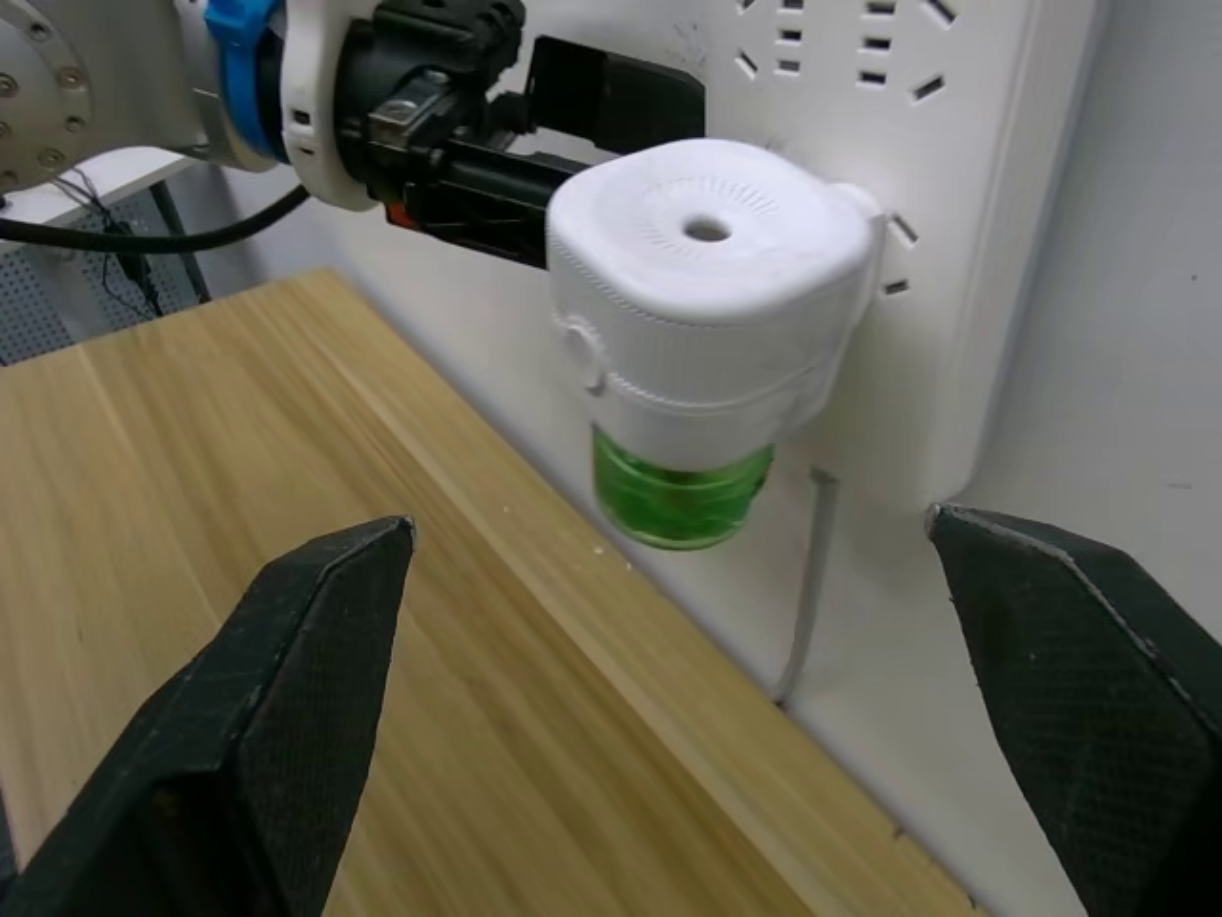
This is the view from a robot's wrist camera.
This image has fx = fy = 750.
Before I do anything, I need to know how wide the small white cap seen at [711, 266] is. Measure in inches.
2.3 inches

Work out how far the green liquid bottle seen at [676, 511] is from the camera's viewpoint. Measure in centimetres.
16.4 centimetres

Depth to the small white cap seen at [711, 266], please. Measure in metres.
0.123 metres

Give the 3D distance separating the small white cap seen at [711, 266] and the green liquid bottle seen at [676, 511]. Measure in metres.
0.059 metres

